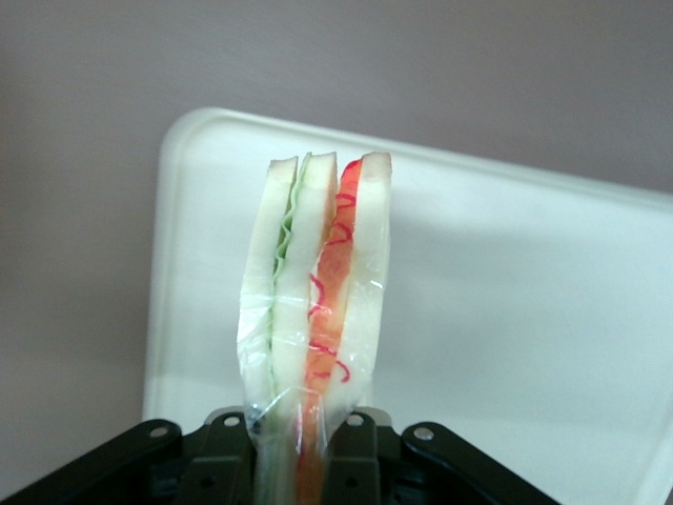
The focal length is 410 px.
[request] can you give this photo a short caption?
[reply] gripper holding a wrapped sandwich
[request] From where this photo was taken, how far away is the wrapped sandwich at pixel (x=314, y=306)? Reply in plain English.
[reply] Approximately 12.0 cm.
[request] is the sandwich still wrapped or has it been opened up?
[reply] it's still wrapped in clear plastic.
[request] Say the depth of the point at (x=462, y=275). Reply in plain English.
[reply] 26.6 cm.
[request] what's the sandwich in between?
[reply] the black gripper's jaws
